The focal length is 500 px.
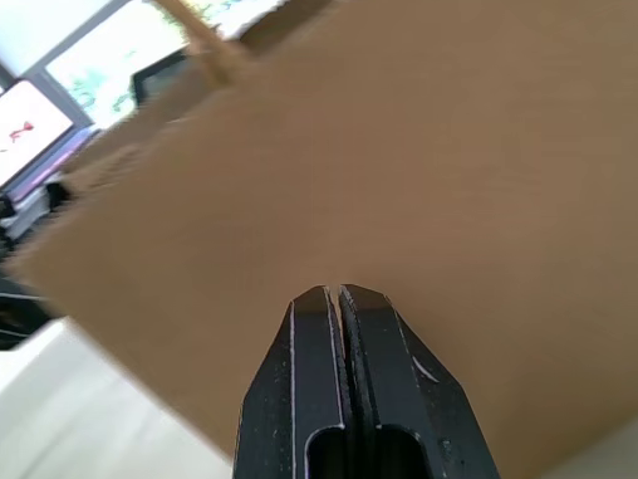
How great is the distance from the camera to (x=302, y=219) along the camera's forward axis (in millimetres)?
96

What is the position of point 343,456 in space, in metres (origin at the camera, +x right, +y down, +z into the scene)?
(0.003, 0.027, 0.061)

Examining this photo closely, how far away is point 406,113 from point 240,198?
35 millimetres

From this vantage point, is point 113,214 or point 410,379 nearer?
point 410,379

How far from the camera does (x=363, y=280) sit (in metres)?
0.099

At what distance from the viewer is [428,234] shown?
97 millimetres

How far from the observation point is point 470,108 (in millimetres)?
95

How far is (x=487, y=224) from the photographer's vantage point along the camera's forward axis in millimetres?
102

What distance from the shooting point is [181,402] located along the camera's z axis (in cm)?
11.1

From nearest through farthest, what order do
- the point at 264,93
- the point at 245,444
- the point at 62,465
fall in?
the point at 245,444 < the point at 264,93 < the point at 62,465

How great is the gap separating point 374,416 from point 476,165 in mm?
56

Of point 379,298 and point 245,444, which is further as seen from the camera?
point 379,298

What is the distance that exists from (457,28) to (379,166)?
2.7cm

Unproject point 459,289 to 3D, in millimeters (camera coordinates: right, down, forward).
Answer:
(28, 10, 101)

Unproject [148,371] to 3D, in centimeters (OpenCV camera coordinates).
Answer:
(-3.7, 2.9, 10.5)

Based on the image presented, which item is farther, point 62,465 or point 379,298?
point 62,465

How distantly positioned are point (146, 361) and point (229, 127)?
5.3 cm

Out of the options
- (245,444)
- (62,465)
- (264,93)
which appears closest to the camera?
(245,444)

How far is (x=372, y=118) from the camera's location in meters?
0.092

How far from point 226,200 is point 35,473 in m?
0.272

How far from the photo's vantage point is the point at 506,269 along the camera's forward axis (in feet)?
0.339

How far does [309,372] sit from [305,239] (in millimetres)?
34

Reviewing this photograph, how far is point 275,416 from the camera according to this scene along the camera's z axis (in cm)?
6.4
